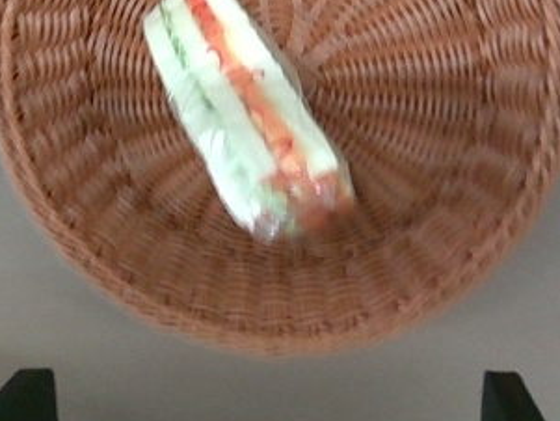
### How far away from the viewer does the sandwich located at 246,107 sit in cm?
31.1

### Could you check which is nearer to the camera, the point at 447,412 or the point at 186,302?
point at 186,302

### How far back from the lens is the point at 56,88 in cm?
39.1

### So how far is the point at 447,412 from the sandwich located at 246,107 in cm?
26.7

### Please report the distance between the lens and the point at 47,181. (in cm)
38.8

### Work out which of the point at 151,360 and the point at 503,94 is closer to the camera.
point at 503,94

